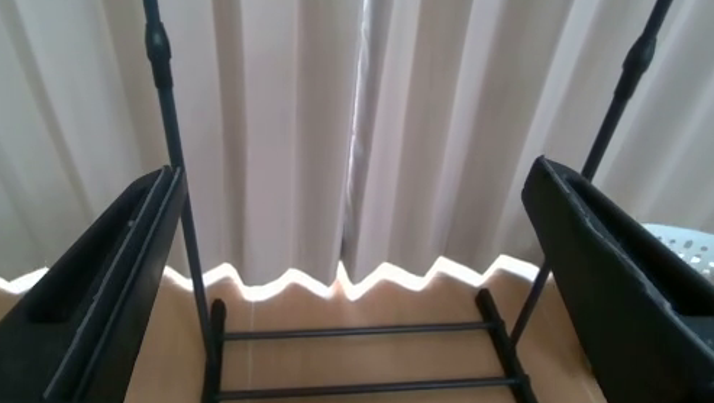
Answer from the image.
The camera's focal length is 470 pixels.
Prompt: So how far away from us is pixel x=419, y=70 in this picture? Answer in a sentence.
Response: I'd estimate 1.04m.

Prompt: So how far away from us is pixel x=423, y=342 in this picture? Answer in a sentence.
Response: I'd estimate 1.28m.

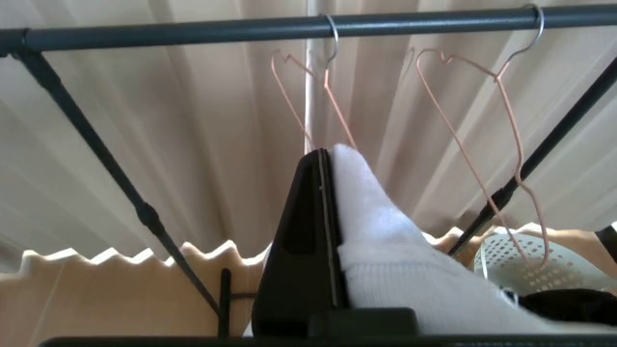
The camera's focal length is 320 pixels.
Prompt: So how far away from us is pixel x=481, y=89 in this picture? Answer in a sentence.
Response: I'd estimate 0.74m.

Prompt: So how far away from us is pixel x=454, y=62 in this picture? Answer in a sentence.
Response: I'd estimate 0.72m.

